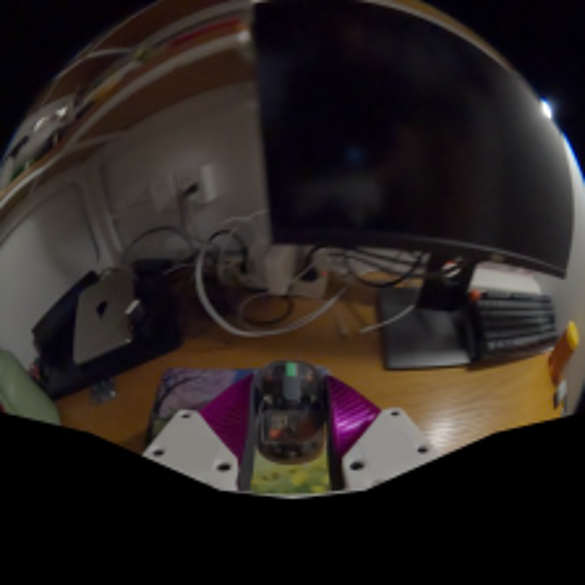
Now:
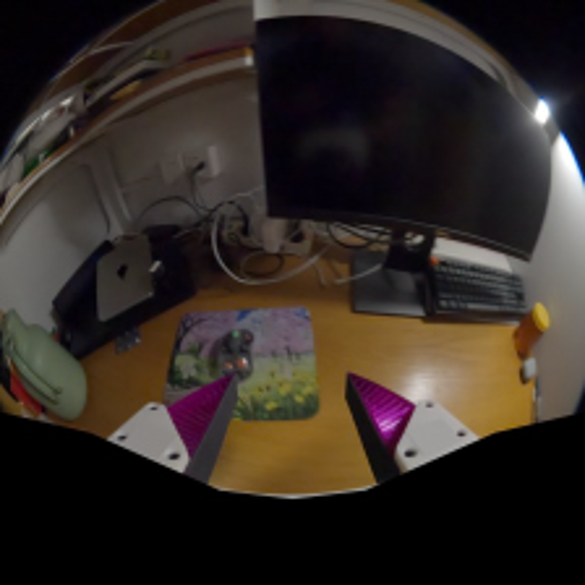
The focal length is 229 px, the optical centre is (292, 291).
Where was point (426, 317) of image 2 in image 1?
[471, 364]
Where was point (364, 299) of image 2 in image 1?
[398, 350]
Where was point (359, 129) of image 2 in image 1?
[395, 113]
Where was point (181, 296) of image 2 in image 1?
[163, 346]
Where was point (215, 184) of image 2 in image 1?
[210, 210]
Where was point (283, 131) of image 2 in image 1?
[292, 115]
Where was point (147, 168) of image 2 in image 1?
[137, 192]
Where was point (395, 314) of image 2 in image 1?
[436, 366]
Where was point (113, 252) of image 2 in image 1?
[96, 284]
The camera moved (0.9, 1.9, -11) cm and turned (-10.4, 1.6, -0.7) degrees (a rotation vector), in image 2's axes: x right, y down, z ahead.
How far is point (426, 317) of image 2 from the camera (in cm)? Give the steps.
In image 1: (471, 364)
Lens distortion: too large to triangulate
Depth by eye ≈ 41.5 cm
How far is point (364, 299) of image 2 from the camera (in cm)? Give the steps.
In image 1: (398, 350)
Lens distortion: too large to triangulate
Depth by eye ≈ 44.4 cm
